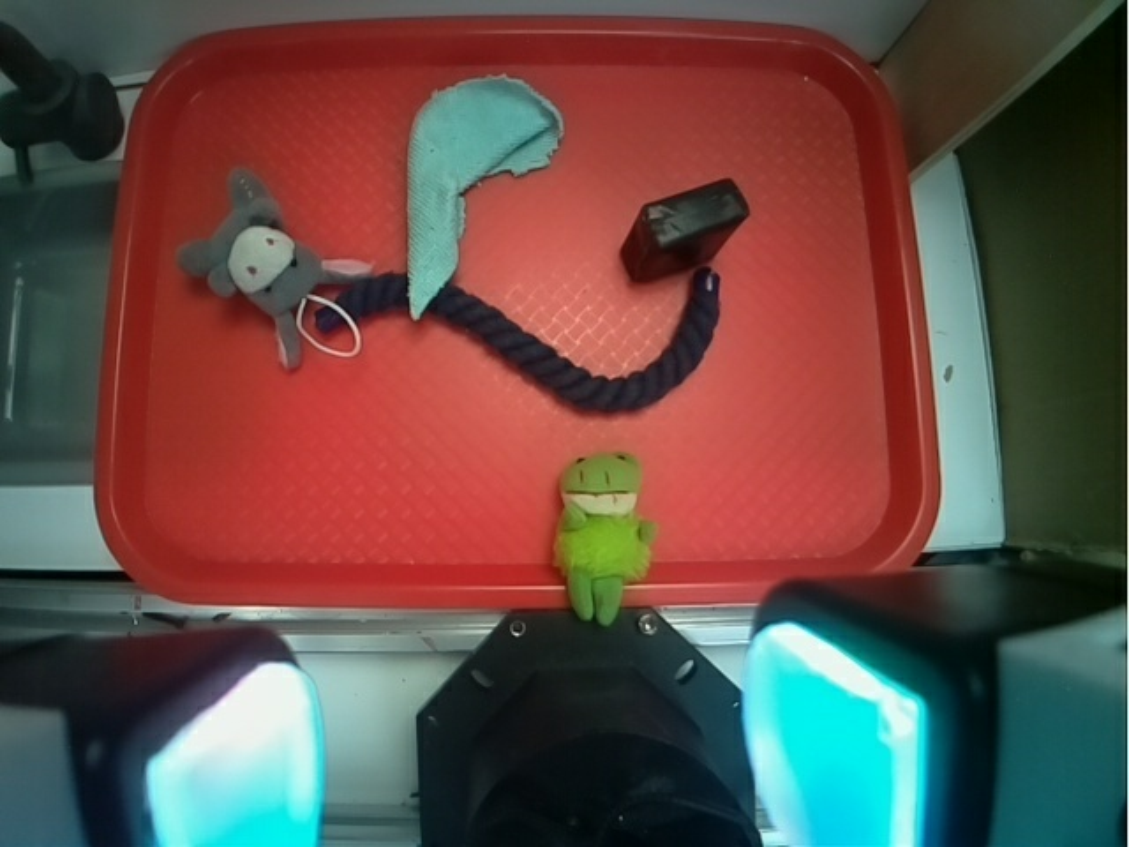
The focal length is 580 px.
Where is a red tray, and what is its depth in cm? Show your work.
Pixel: (847, 514)
Edge pixels: (108, 323), (921, 303)
Apparent span = √((921 - 108)² + (323 - 303)²) = 813 px
Real span ≈ 40.2 cm
Distance = focal length · real span / apparent span = 580 · 40.2 / 813 = 28.7 cm
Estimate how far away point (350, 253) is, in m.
0.288
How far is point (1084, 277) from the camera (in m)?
0.238
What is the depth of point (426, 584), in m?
0.267
